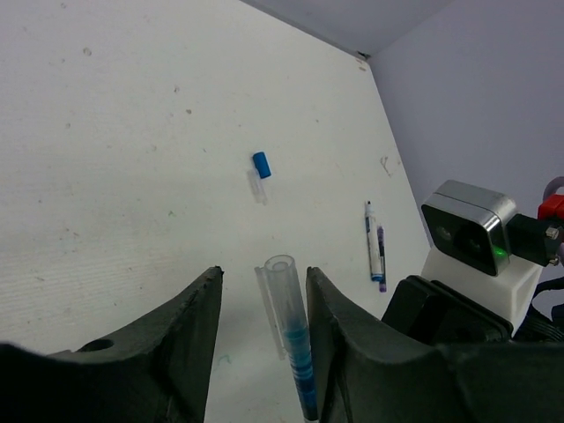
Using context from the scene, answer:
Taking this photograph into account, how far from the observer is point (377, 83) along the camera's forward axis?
2.783 ft

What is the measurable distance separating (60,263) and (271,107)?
13.33 inches

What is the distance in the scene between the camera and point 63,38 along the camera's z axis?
30.6cm

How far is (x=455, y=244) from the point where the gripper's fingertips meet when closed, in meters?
0.10

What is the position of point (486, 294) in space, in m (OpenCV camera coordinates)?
(0.105, 0.043, 0.180)

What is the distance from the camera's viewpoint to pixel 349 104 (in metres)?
0.67

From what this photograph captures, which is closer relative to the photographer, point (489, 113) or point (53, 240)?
point (53, 240)

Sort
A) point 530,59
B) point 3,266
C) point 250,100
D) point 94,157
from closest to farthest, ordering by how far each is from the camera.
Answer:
1. point 3,266
2. point 94,157
3. point 250,100
4. point 530,59

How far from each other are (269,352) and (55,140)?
0.922 ft

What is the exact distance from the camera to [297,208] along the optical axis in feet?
1.53

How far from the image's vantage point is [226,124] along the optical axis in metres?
0.42

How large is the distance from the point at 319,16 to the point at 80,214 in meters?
0.59

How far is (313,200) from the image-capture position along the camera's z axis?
49.5 cm

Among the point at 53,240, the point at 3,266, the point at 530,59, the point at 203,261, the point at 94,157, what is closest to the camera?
the point at 3,266

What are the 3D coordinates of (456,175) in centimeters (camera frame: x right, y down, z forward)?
(36.6, -8.3, 74.2)

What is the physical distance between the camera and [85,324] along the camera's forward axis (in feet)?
0.83

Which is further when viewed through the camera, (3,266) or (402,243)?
(402,243)

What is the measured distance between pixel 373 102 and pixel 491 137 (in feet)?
0.82

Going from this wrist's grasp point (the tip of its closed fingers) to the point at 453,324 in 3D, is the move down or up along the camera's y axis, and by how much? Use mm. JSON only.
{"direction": "down", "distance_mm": 30}

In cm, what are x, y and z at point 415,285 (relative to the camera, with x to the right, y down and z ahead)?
(7.1, 3.9, 19.1)

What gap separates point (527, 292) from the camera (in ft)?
0.57

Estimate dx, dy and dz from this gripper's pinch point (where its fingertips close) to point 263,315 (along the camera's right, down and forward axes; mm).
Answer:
(-18, 86, 226)

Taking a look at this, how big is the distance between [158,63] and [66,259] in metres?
0.23

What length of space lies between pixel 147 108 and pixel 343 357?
349mm

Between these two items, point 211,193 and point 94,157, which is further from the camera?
point 211,193

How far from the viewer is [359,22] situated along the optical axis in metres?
0.71

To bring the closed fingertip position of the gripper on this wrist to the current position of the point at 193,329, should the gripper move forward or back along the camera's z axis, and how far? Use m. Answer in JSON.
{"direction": "back", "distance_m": 0.062}
